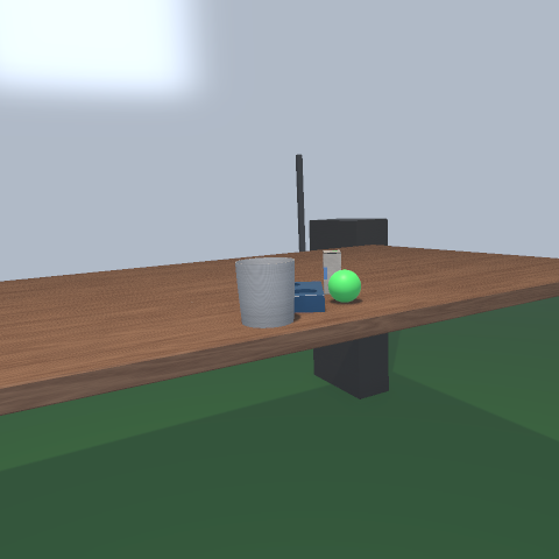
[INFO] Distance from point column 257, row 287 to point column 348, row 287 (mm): 186
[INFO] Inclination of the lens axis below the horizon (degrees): 9
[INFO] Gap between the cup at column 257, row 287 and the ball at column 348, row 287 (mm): 100
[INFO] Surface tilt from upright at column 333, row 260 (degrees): 0
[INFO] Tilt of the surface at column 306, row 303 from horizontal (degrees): 90
